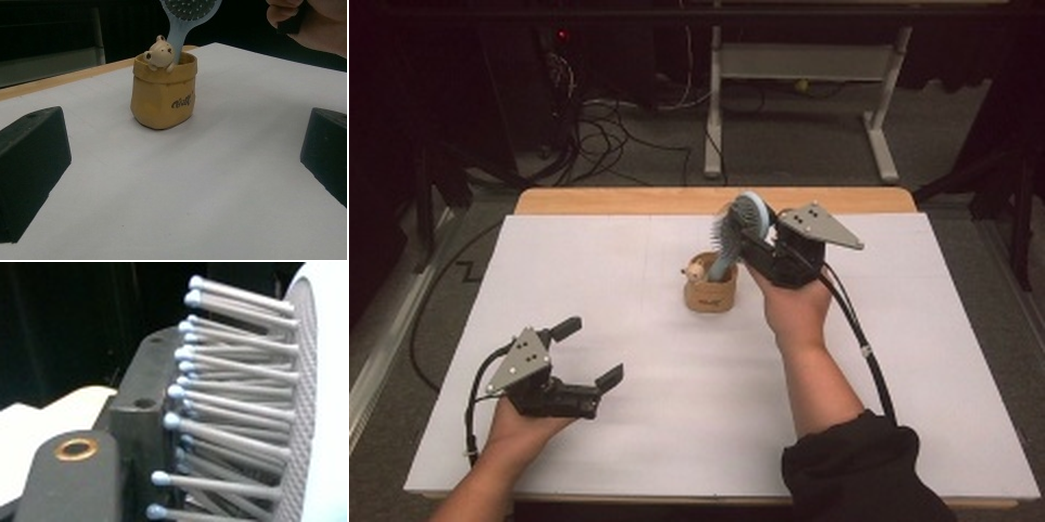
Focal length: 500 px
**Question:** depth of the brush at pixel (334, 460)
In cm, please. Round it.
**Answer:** 7 centimetres

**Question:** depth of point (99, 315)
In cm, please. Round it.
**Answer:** 157 centimetres

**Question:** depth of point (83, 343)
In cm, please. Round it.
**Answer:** 157 centimetres

